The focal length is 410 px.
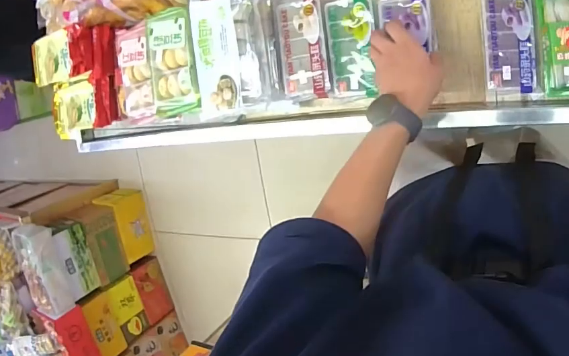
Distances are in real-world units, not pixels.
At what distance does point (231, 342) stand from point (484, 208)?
297mm

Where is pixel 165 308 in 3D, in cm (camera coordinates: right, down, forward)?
(-74.3, 75.4, 230.8)

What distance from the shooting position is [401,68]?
48.7cm

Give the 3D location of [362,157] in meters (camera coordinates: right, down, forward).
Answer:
(0.086, -0.023, 0.450)

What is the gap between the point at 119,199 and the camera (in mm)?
2083

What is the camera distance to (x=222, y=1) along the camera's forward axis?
603mm

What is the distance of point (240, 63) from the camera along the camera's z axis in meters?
0.636

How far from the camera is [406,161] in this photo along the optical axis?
69.9 centimetres

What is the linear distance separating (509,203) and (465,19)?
12.57 inches

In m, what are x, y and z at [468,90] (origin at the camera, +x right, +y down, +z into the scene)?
(0.283, -0.138, 0.587)

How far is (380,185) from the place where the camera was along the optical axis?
447 millimetres

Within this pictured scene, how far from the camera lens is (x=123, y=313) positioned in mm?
2008

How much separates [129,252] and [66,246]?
43.6cm

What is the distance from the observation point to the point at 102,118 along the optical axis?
0.861 meters

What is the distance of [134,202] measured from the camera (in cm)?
211.1
